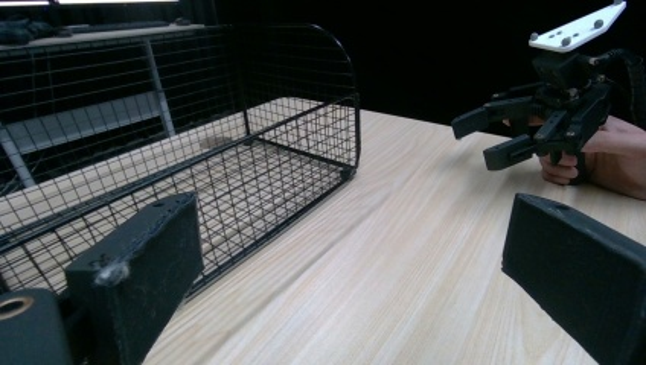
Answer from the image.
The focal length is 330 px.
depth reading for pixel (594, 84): 30.3 centimeters
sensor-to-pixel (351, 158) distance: 44.4 centimeters
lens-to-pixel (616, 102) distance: 30.8 centimeters
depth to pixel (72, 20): 164.2 centimeters
